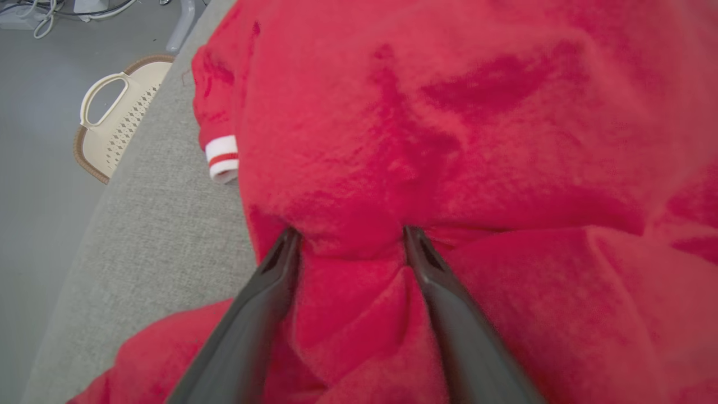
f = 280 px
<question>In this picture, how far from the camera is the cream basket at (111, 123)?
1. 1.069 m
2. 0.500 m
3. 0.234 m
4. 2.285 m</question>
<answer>2. 0.500 m</answer>
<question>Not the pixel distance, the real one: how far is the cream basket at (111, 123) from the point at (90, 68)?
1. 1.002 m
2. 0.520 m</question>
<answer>2. 0.520 m</answer>
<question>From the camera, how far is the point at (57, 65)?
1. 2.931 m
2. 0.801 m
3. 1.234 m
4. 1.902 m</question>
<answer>2. 0.801 m</answer>
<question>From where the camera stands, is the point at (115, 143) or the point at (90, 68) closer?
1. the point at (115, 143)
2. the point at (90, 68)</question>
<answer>1. the point at (115, 143)</answer>
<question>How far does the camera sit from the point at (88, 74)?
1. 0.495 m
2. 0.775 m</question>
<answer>2. 0.775 m</answer>
